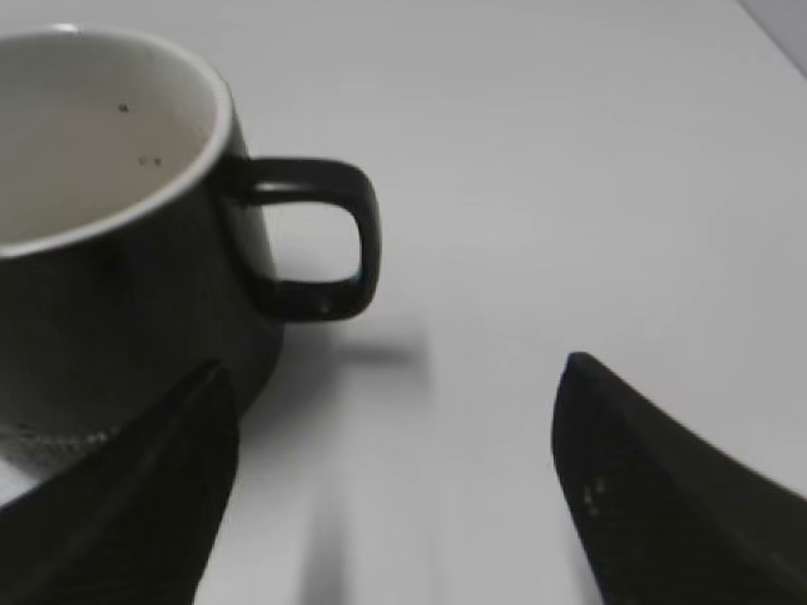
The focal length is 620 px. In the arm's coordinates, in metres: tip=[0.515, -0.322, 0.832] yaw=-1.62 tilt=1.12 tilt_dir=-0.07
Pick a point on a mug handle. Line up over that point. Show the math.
Mug handle: at (267, 182)
Where the gripper would land: (388, 512)
Gap right in the picture ≈ -0.029 m
Gap up in the picture ≈ 0.046 m
Picture right, in the arm's axes = (cos(yaw), sin(yaw)) = (cos(-1.62), sin(-1.62)) = (-0.049, -0.999)
Picture up, in the arm's axes = (-sin(yaw), cos(yaw)) = (0.999, -0.049)
Move = gap right × picture right + gap up × picture up = -0.029 × (-0.049, -0.999) + 0.046 × (0.999, -0.049) = (0.047, 0.027) m
Target = tip + move = (0.515, -0.322) + (0.047, 0.027) = (0.562, -0.295) m
Length of the move = √(0.047² + 0.027²) = 0.054 m
Already lined up (within 0.02 m)? 0.054 ≥ 0.02, so no
